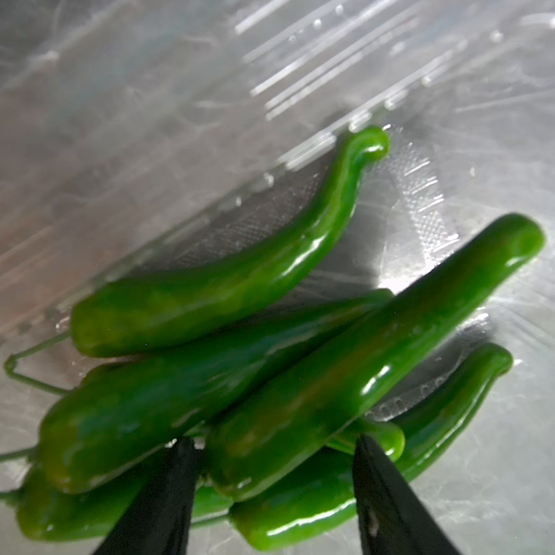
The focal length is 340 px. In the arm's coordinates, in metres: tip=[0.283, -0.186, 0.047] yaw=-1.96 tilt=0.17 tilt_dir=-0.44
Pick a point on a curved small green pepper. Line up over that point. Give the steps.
Curved small green pepper: pixel (140, 404)
Going straight down, the gripper lands at: (278, 454)
Gap right in the image ≈ -0.035 m
Gap up in the image ≈ 0.017 m
Image right, in the arm's axes = (cos(yaw), sin(yaw)) = (cos(-1.96), sin(-1.96)) = (-0.379, -0.925)
Image up, in the arm's axes = (-sin(yaw), cos(yaw)) = (0.925, -0.379)
Move = gap right · image right + gap up · image up = -0.035 · (-0.379, -0.925) + 0.017 · (0.925, -0.379) = (0.029, 0.026) m
New position = tip + move = (0.283, -0.186) + (0.029, 0.026) = (0.312, -0.160) m
Distance to move = √(0.029² + 0.026²) = 0.039 m
Lined up already (within 0.02 m)? 0.039 ≥ 0.02, so no
